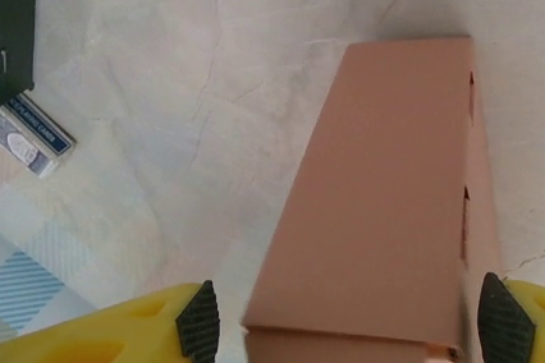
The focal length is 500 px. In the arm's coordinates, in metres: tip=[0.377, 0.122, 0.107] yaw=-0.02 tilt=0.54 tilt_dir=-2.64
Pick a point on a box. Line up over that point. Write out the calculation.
Box: at (361, 315)
Going straight down, the gripper lands at: (347, 307)
Offset right in the picture ≈ 0.005 m
Offset up in the picture ≈ 0.007 m
Picture right, in the arm's axes = (cos(yaw), sin(yaw)) = (cos(-0.02), sin(-0.02)) = (1.000, -0.020)
Picture up, in the arm's axes = (-sin(yaw), cos(yaw)) = (0.020, 1.000)
Move = offset right × picture right + offset up × picture up = 0.005 × (1.000, -0.020) + 0.007 × (0.020, 1.000) = (0.005, 0.007) m
Target = tip + move = (0.377, 0.122) + (0.005, 0.007) = (0.382, 0.129) m
Distance to move = √(0.005² + 0.007²) = 0.009 m
Lined up already (within 0.02 m)? 0.009 < 0.02, so yes
